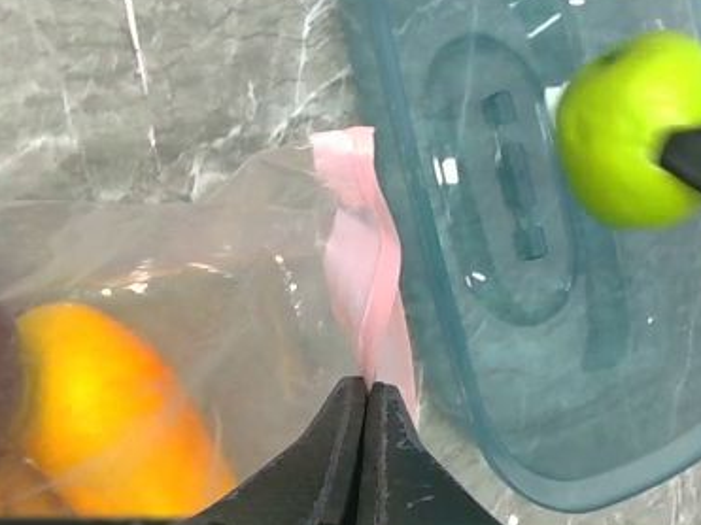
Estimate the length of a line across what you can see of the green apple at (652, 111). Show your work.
Physical size ≈ 7.7 cm
Endpoints: (597, 218), (690, 39)
Apparent size = √((690 − 597)² + (218 − 39)²) = 202 px
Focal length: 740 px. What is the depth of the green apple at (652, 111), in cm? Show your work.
Depth = focal length × physical size / apparent size = 740 × 7.7 / 202 = 28.2 cm
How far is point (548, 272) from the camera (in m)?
0.473
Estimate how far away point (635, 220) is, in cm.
30.2
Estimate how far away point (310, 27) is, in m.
0.397
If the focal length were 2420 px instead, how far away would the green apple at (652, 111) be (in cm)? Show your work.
Depth = focal length × physical size / apparent size = 2420 × 7.7 / 202 = 92.2 cm
